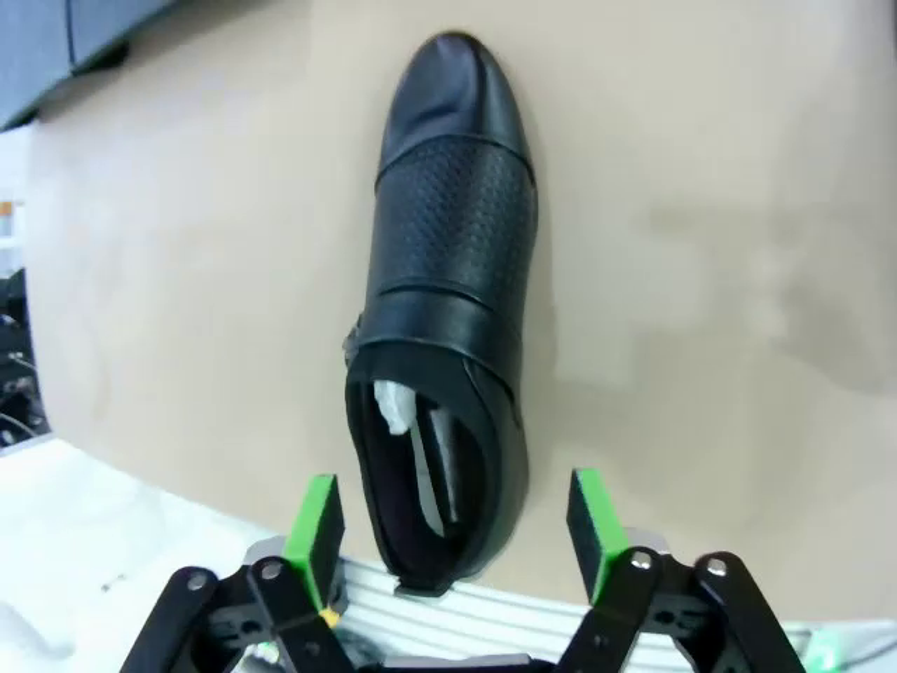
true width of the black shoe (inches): 2.7
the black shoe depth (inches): 8.0
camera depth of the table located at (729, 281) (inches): 8.8
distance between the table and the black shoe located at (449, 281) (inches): 5.5
